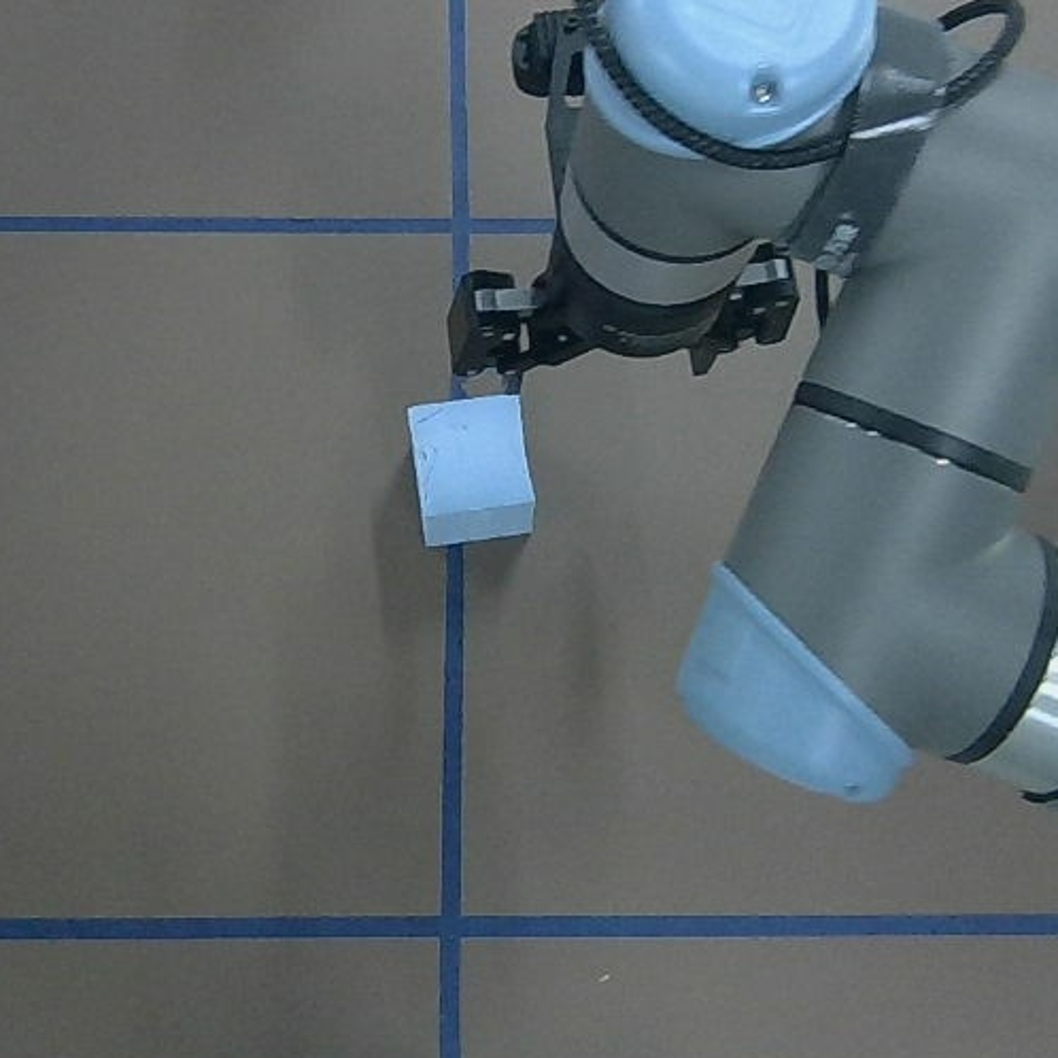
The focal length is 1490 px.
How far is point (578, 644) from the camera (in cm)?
81.0
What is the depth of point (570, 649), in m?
0.808
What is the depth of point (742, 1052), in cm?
73.8
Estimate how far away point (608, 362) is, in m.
0.869
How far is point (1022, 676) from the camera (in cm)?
43.0
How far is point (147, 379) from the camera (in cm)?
86.3
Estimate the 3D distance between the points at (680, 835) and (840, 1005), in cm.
11.3
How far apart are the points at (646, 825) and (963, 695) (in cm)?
37.4
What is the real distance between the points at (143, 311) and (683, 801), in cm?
41.8
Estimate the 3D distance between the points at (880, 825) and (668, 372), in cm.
27.4
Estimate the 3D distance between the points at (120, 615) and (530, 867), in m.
0.260
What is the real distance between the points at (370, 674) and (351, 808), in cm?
7.0
